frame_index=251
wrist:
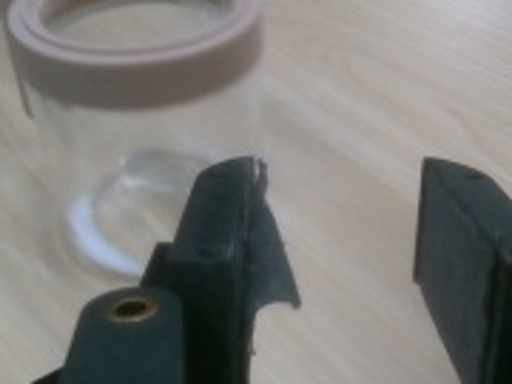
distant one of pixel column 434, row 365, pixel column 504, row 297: pixel column 434, row 365
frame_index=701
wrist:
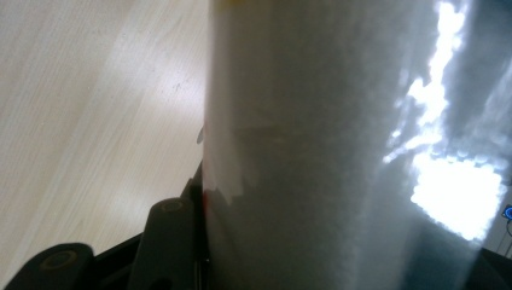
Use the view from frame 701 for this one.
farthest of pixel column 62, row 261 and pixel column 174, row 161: pixel column 174, row 161
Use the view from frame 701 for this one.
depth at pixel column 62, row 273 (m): 0.05
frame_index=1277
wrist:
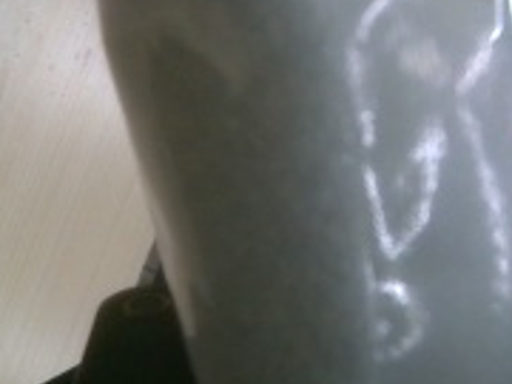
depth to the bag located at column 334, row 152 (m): 0.06
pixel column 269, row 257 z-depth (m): 0.06
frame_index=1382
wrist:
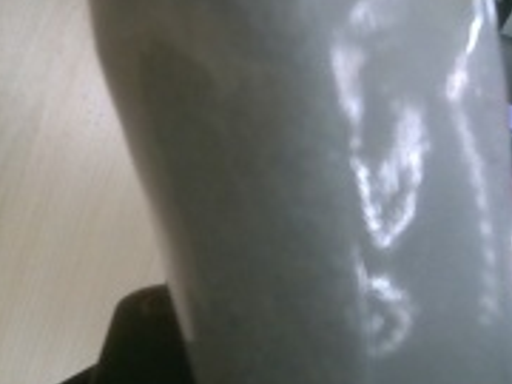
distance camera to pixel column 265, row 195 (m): 0.06
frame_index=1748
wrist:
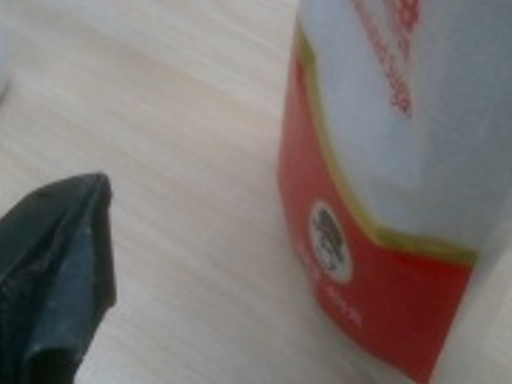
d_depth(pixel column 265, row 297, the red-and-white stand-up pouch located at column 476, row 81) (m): 0.09
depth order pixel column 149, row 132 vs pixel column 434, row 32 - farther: pixel column 149, row 132
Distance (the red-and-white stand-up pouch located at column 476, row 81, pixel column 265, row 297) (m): 0.11
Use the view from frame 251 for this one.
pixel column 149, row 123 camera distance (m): 0.19
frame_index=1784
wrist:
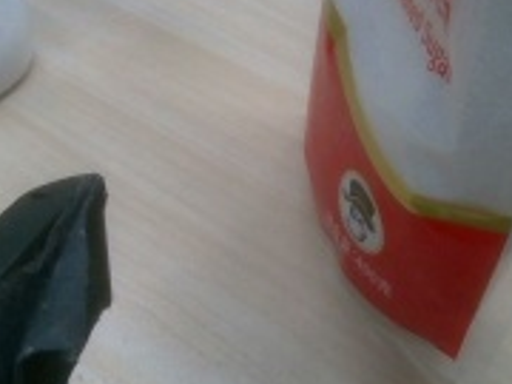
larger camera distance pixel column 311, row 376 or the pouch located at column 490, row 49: pixel column 311, row 376
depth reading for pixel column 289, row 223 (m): 0.21
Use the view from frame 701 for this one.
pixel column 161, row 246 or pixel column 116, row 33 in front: pixel column 161, row 246
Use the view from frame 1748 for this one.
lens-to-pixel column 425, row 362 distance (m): 0.16
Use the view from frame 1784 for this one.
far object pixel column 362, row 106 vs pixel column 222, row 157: pixel column 222, row 157
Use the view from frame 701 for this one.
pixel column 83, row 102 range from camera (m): 0.21
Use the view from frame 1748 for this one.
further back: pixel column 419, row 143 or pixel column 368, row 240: pixel column 368, row 240
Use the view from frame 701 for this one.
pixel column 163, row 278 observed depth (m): 0.05
